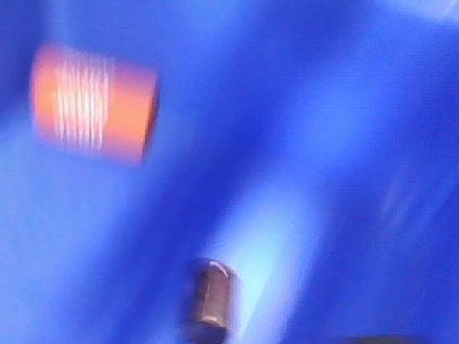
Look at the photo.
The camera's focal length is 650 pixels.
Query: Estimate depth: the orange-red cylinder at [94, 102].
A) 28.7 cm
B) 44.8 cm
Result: B
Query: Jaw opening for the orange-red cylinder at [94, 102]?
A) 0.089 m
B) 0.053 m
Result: A
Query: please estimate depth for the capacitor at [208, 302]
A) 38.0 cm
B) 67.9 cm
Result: A
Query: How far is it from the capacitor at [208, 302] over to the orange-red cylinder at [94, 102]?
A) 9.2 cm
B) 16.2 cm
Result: B
